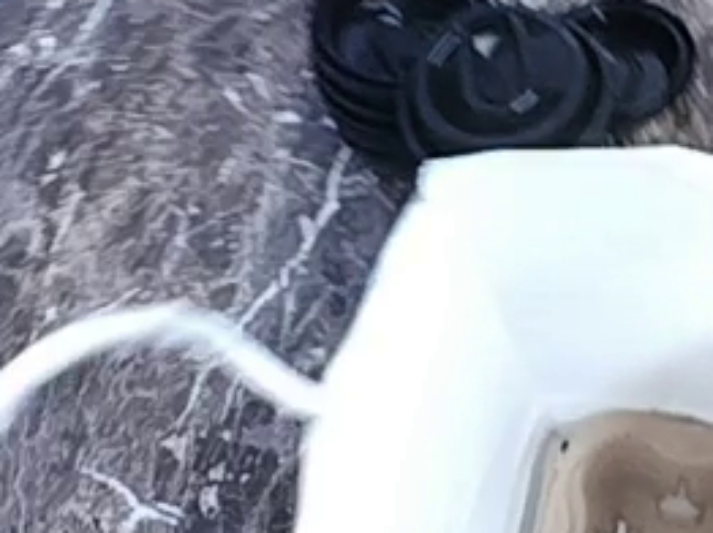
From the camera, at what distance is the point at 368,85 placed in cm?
42.3

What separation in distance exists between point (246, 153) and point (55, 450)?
7.97 inches

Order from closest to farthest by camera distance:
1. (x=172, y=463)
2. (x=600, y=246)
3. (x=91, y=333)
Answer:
(x=600, y=246) → (x=172, y=463) → (x=91, y=333)

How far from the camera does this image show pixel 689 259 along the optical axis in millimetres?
214

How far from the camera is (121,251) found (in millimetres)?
546

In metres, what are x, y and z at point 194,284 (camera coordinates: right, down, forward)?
(-0.091, 0.010, 0.520)

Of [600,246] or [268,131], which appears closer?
[600,246]

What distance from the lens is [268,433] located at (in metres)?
0.470

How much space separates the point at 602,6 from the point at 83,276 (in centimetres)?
33.9

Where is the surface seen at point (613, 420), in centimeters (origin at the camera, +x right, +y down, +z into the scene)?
(10.6, 6.5, 37.5)

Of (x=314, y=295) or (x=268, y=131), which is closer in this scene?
(x=314, y=295)

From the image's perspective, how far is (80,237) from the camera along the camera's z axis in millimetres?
561

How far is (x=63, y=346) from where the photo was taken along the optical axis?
1.746ft

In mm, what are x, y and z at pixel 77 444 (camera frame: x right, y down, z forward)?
(-158, 97, 503)

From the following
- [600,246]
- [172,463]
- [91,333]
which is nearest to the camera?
[600,246]

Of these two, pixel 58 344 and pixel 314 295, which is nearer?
pixel 314 295

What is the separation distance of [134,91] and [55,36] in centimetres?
10.5

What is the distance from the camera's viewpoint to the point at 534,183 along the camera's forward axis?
7.66 inches

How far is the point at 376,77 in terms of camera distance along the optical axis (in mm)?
424

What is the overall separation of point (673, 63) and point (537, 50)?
14.1 cm

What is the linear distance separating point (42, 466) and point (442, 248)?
0.382 m

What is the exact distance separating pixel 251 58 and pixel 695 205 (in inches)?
16.89

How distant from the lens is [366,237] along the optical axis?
49.8 cm
